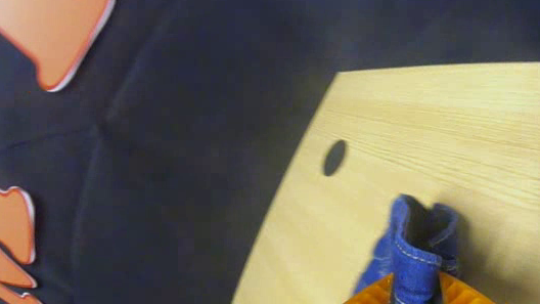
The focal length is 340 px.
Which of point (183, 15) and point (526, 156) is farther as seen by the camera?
point (183, 15)

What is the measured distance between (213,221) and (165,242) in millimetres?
90

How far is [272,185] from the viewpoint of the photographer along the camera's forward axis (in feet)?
1.705

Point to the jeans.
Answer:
(415, 253)

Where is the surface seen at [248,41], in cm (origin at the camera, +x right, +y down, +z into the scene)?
(-4.1, -16.9, 43.9)

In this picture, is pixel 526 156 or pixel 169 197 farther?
pixel 169 197

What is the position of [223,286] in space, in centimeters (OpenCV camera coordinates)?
(-9.9, 24.8, 51.8)

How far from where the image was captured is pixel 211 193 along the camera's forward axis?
1.640ft

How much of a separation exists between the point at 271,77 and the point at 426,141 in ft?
0.918

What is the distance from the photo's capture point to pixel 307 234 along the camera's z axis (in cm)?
37.8

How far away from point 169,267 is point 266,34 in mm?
420

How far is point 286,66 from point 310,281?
0.329 m

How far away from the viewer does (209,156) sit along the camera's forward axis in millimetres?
486

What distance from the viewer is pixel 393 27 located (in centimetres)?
44.6

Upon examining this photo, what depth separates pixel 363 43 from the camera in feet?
1.533

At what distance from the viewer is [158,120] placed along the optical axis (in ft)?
1.440

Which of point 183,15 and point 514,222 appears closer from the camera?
point 514,222

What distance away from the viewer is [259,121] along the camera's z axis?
0.490m
